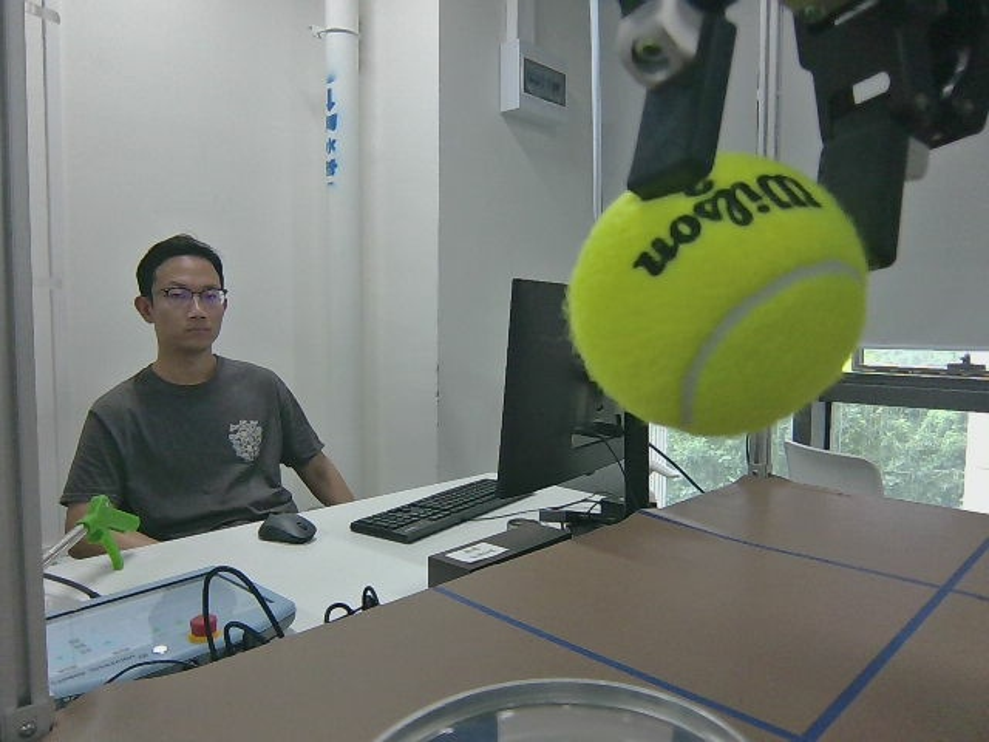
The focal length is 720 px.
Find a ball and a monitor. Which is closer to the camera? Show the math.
Ball: pixel (716, 294), depth ~ 14.5 cm
Monitor: pixel (564, 432), depth ~ 114.1 cm
Compare the depths: 14.5 < 114.1
Answer: ball
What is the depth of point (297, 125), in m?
2.558
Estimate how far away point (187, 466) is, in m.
1.591
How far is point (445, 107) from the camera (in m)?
2.364
